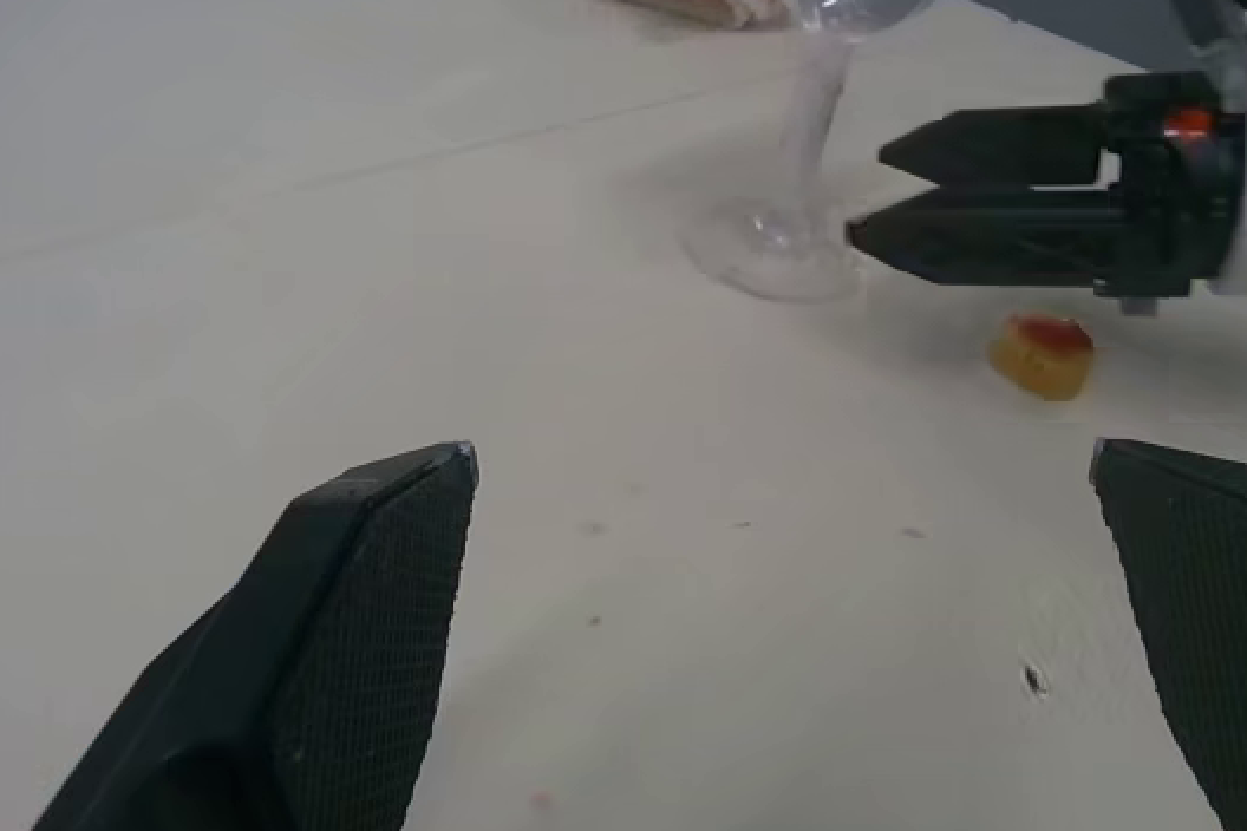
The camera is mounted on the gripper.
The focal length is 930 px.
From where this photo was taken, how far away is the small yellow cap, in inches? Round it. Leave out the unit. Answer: 12
